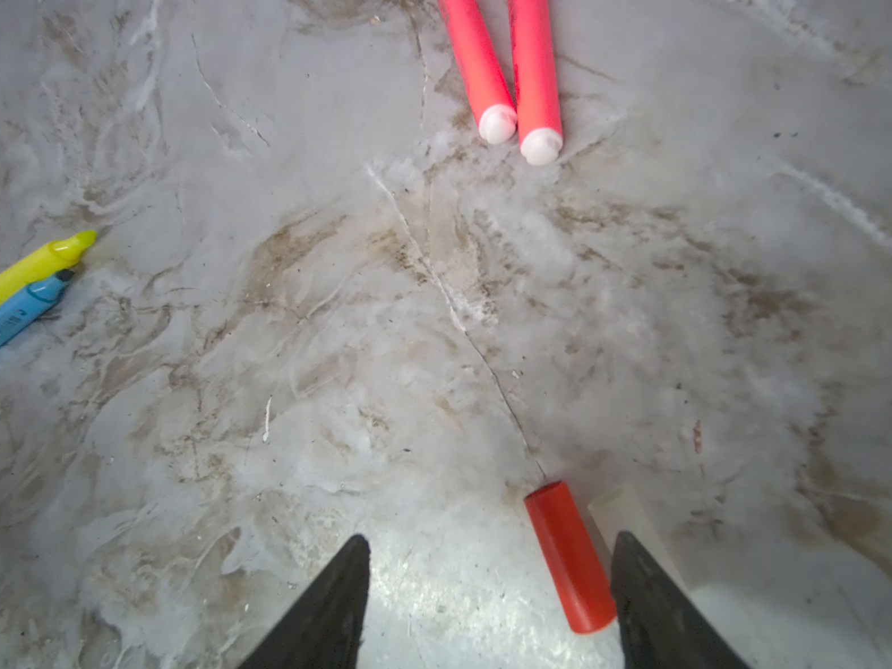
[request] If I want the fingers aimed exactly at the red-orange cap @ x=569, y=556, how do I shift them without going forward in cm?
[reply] Right: 2.3 cm and down: 2.0 cm
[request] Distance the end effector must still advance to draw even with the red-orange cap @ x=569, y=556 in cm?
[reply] ~1.4 cm
